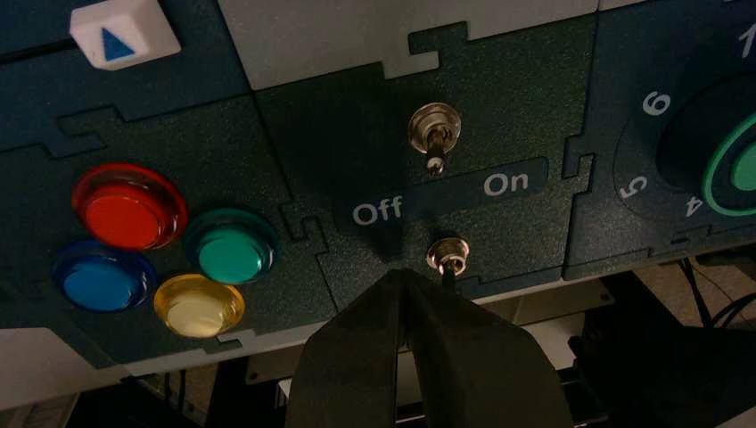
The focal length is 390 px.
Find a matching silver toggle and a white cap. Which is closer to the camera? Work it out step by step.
Matching silver toggle: pixel (435, 129), depth ≈ 11.7 cm
White cap: pixel (125, 34), depth ≈ 8.7 cm
Depths: 8.7 < 11.7
Answer: white cap
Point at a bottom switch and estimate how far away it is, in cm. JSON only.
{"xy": [448, 255], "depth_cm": 14.7}
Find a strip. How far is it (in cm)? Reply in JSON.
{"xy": [441, 195], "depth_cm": 13.8}
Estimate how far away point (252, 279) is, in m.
0.140
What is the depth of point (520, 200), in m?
0.144
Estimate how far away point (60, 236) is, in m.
0.127
